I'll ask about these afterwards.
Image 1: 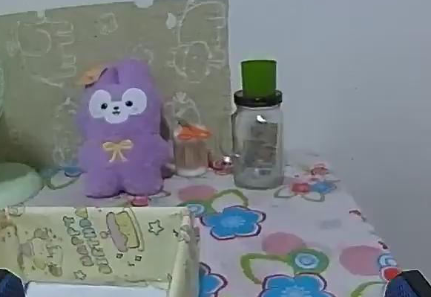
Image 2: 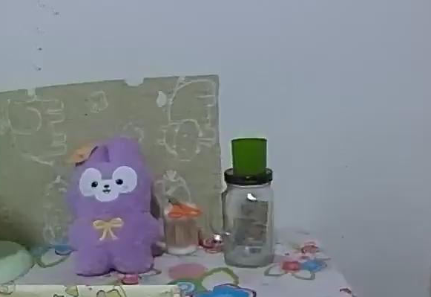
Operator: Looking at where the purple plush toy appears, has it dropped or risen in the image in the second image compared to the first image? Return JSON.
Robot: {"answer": "dropped"}
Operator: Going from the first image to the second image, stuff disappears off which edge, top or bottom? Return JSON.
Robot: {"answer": "bottom"}
